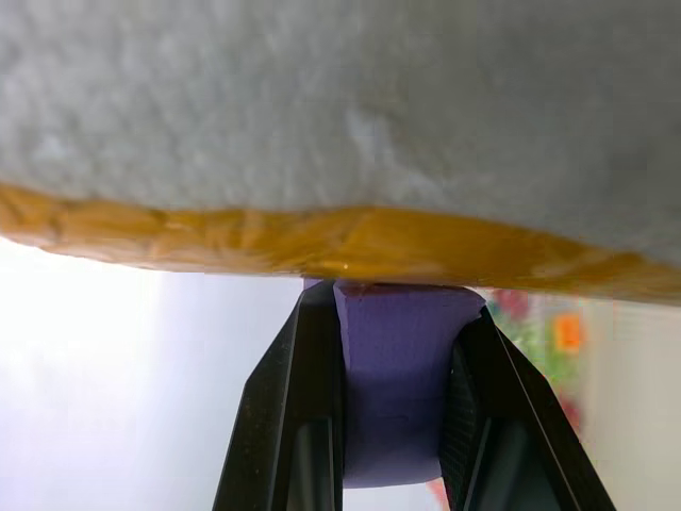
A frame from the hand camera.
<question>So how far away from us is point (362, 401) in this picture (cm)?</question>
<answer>7.0</answer>
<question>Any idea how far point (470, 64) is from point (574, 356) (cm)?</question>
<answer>37.2</answer>
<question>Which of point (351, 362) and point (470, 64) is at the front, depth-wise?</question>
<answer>point (470, 64)</answer>
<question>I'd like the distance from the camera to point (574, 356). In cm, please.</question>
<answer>35.2</answer>
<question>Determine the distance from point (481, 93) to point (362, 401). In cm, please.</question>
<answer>5.0</answer>
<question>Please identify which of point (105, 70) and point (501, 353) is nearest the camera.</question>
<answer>point (105, 70)</answer>
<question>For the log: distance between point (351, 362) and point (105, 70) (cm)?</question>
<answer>5.1</answer>
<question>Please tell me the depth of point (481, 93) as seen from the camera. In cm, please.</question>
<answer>4.8</answer>
